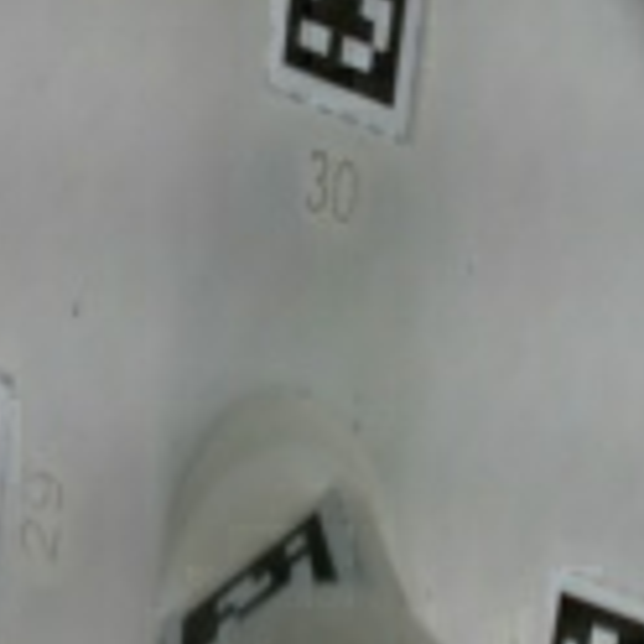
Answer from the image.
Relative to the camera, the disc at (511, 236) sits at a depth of fifteen centimetres.
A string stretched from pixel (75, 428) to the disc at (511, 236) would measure eight centimetres.
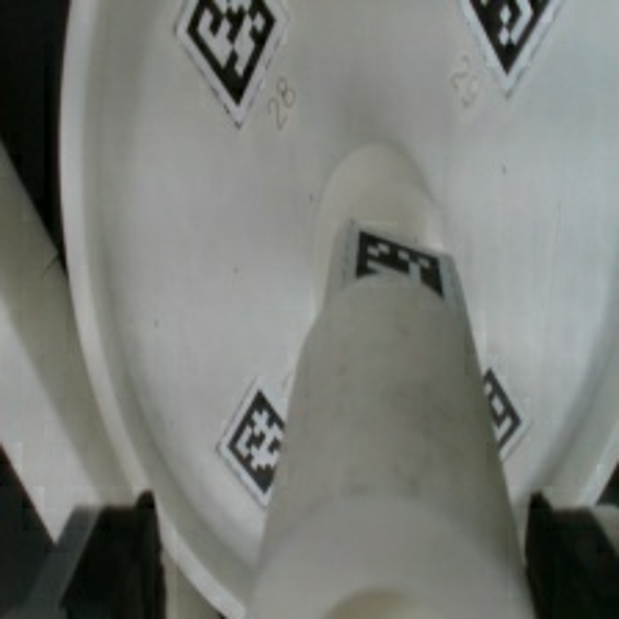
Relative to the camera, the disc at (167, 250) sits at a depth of fifteen centimetres.
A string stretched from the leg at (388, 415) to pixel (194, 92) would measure ten centimetres.
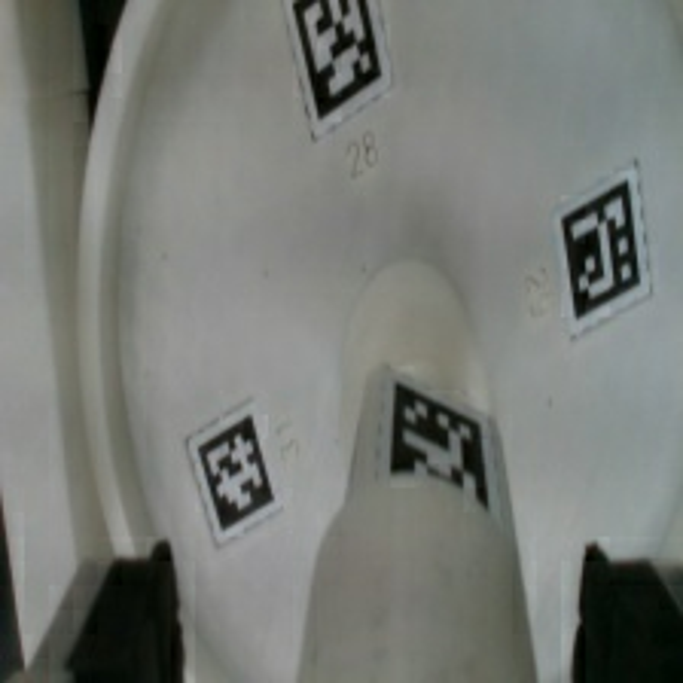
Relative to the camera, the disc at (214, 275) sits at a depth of fifteen centimetres.
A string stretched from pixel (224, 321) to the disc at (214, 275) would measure one centimetre.
